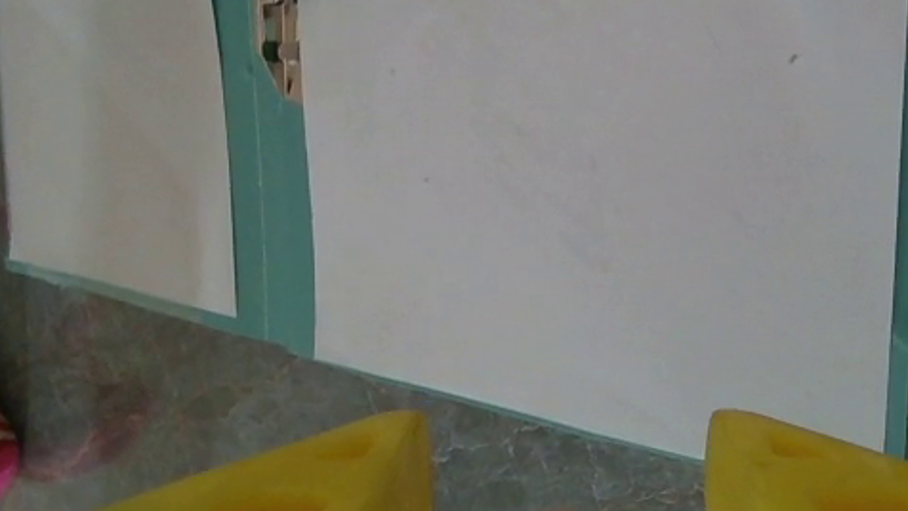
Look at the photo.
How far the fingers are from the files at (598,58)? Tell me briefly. Distance from the fingertips to the files at (598,58): 146 mm.
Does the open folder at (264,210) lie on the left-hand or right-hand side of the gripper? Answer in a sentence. The open folder at (264,210) is positioned to the gripper's left.
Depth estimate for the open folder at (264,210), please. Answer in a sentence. In this image, the depth of the open folder at (264,210) is roughly 314 mm.
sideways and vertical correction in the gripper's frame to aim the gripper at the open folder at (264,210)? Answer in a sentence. To center the open folder at (264,210) on the tool axis, the gripper moves 128 mm left and 82 mm down.
